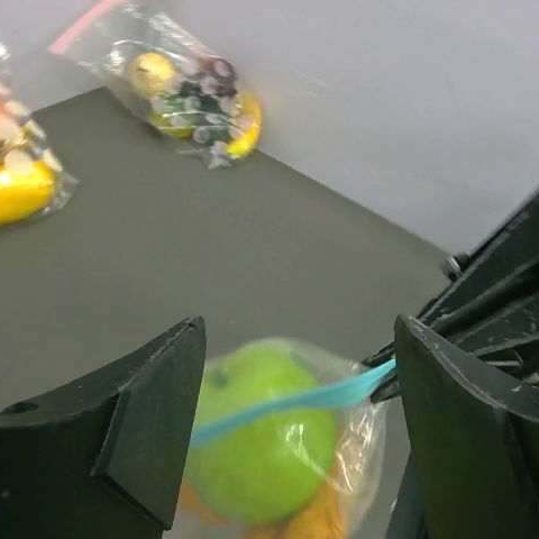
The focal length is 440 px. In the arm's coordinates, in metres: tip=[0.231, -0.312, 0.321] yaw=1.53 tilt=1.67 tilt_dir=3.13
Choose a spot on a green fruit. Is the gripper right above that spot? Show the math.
Green fruit: pixel (261, 472)
Where the gripper would land: (265, 405)
Gap right in the picture: about 0.003 m
Gap up in the picture: about -0.020 m
Picture right, in the arm's axes = (cos(yaw), sin(yaw)) = (cos(1.53), sin(1.53)) = (0.041, 0.999)
Picture up, in the arm's axes = (-sin(yaw), cos(yaw)) = (-0.999, 0.041)
Move = gap right * picture right + gap up * picture up = 0.003 * (0.041, 0.999) + (-0.020) * (-0.999, 0.041) = (0.020, 0.002) m
Target = tip + move = (0.231, -0.312) + (0.020, 0.002) = (0.251, -0.310) m
Length of the move = sqrt(0.020^2 + 0.002^2) = 0.02010 m
Lined up (within 0.02 m)? 0.02010 >= 0.02, so no
